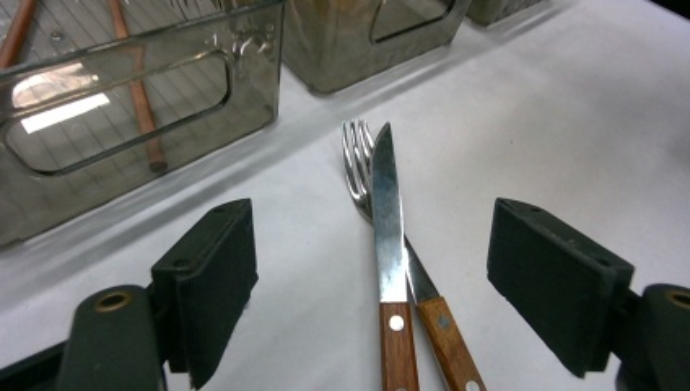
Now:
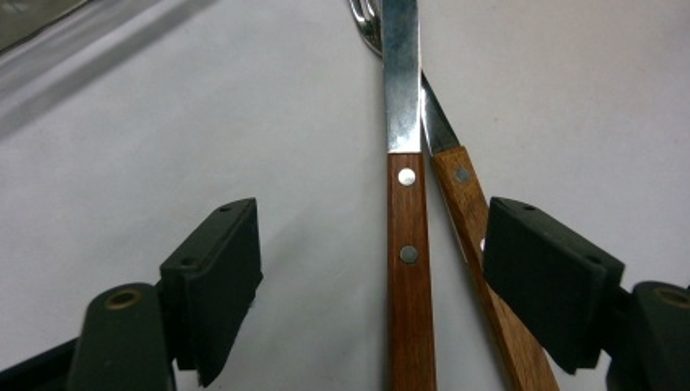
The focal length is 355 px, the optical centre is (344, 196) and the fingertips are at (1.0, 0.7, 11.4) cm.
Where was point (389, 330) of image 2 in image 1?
out of view
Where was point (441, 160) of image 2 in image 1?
[425, 309]
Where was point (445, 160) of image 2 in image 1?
[428, 309]
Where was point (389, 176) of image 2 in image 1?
[381, 322]
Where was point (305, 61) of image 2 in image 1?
[311, 225]
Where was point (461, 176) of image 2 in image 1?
[442, 323]
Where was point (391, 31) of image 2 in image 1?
[379, 205]
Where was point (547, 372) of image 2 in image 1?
out of view
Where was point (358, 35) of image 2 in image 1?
[354, 207]
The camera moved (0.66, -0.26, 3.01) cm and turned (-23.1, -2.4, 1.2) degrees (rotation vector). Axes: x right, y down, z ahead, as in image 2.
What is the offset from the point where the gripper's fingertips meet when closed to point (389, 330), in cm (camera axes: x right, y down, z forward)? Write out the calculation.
Same point in image 1: out of view, so can't triangulate
Depth by eye: about 12.1 cm
Right of the camera = (x - centre x) * depth / focal length = (389 - 344) * 12.1 / 355 = 1.5 cm
Down from the camera = (y - centre y) * depth / focal length = (330 - 196) * 12.1 / 355 = 4.6 cm
Offset = (right, down, depth) - fingertips = (1.5, 4.6, 12.1) - (1.0, 0.7, 11.4) = (0.5, 3.9, 0.7) cm
Would closing now pinch that exact spot? no
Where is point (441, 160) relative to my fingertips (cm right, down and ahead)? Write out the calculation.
Same point in image 1: (425, 309)
Lens distortion: small
Corrected for the turn = (425, 309) rotated by (23.1, 2.4, -1.2) degrees = (438, 161)
Shift in x = 438 - 441 = -3 px, too small to triangulate
Depth by eye: about 13.1 cm
Right of the camera = (x - centre x) * depth / focal length = (441 - 344) * 13.1 / 355 = 3.6 cm
Down from the camera = (y - centre y) * depth / focal length = (160 - 196) * 13.1 / 355 = -1.3 cm
Offset = (right, down, depth) - fingertips = (3.6, -1.3, 13.1) - (1.0, 0.7, 11.4) = (2.6, -2.0, 1.7) cm
Would closing now pinch that exact spot? no
